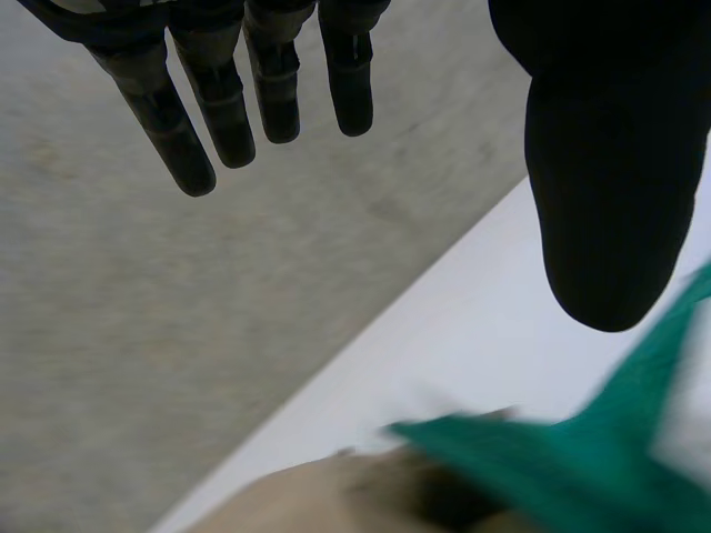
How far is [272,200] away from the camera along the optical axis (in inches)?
22.08

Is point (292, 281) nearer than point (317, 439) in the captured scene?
No

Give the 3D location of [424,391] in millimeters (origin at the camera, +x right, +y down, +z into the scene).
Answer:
(58, 102, 367)

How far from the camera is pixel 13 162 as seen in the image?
477 millimetres

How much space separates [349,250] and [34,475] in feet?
1.487

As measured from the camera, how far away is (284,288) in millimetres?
569

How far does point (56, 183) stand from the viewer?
0.489m

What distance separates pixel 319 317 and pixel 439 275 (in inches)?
6.60

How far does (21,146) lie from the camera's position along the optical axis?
0.479 m

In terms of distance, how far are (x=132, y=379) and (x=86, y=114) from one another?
0.313 m

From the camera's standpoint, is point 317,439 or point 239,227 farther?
point 239,227

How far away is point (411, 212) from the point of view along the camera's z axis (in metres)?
0.618

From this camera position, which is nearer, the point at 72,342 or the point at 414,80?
the point at 72,342

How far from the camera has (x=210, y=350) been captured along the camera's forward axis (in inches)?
21.40

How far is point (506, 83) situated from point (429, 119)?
144mm

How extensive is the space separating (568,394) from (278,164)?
0.433 metres

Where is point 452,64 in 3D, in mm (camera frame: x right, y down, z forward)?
(140, -299, 630)

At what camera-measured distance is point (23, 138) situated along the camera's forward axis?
479mm

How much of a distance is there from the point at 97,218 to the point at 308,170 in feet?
0.846

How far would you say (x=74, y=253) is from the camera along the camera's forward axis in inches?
19.56

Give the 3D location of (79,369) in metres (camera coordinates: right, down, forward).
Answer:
(-0.322, 0.115, 0.502)
